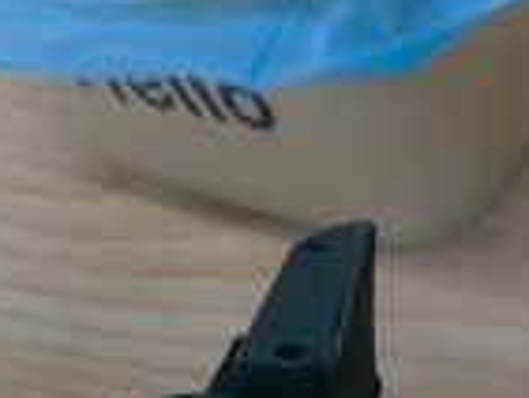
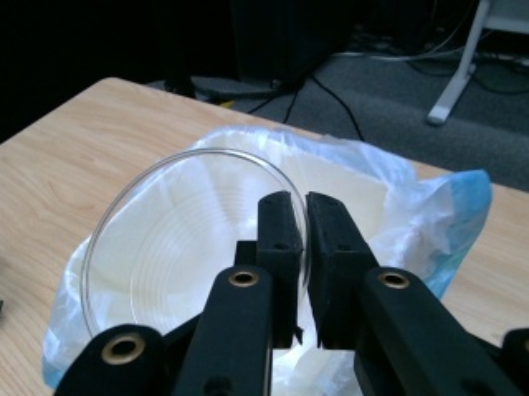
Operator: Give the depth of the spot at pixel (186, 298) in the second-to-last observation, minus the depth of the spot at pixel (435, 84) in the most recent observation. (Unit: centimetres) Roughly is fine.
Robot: -141
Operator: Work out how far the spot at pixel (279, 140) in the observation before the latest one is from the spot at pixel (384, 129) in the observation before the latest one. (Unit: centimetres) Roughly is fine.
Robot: 3
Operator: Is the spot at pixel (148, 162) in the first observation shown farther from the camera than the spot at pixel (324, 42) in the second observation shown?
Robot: No
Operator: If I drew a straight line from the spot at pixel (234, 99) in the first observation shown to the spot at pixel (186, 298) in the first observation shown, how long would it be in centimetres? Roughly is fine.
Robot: 6
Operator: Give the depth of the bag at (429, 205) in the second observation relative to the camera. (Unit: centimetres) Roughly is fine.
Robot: 18
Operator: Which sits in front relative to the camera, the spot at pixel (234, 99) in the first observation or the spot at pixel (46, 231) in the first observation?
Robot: spot at pixel (234, 99) in the first observation
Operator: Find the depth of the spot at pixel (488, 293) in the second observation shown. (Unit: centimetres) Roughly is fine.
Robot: 31
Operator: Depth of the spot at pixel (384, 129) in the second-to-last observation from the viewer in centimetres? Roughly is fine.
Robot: 18
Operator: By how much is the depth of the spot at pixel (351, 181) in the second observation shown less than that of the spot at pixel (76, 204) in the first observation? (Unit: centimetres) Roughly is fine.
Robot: 4
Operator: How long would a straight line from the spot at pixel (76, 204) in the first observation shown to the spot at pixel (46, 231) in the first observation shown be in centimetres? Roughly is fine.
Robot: 1
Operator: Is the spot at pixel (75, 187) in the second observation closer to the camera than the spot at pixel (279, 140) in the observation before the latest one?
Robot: No
